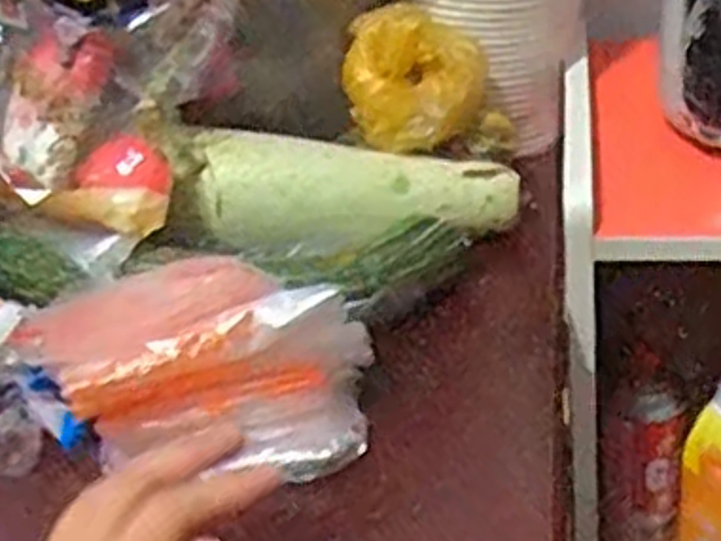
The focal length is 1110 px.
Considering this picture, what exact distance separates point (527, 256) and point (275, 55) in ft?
0.69

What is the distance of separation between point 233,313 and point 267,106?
25.3cm

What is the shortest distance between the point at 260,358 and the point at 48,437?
0.13 m

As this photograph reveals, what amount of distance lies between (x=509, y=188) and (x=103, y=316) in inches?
10.94

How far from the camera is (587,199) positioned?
0.65 metres

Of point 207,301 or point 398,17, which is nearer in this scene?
point 207,301

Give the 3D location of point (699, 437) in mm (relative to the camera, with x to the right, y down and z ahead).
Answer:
(245, 121, 791)

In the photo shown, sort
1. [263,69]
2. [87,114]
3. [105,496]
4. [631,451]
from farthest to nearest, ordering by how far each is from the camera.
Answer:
[631,451] > [263,69] > [87,114] > [105,496]

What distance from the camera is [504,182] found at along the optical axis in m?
0.70

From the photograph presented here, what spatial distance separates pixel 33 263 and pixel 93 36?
13.8 cm

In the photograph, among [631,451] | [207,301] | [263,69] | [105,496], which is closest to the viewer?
[105,496]

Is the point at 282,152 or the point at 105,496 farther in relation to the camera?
the point at 282,152

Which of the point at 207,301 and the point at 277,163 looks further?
the point at 277,163

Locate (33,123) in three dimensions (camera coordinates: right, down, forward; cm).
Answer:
(-19.3, -8.7, 67.2)

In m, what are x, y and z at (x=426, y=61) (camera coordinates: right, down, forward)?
(0.042, -0.133, 0.698)

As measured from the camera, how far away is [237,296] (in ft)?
1.79

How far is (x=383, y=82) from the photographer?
2.329 ft

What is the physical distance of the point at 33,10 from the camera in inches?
26.48

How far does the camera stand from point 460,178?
697 millimetres

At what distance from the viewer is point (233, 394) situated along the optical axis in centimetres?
55.4

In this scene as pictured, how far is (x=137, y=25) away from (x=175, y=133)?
0.226ft

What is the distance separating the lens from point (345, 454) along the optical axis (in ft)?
1.84

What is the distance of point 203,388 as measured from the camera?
547 mm
